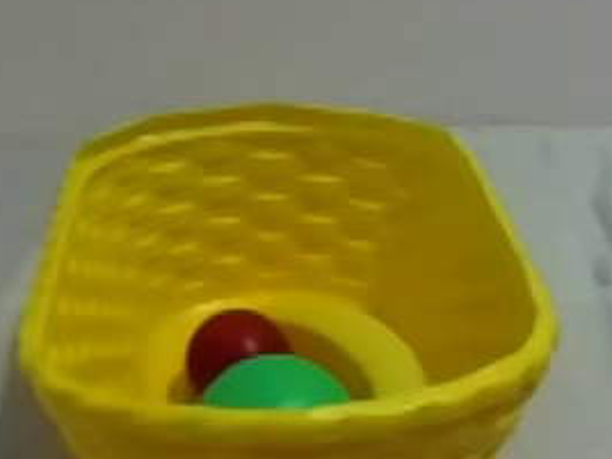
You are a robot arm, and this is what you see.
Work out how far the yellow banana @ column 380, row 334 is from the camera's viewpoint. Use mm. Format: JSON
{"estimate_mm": 434}
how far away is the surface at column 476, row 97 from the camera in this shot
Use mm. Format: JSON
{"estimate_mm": 699}
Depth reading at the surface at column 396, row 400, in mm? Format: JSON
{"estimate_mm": 273}
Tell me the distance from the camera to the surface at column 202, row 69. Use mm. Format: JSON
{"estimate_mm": 702}
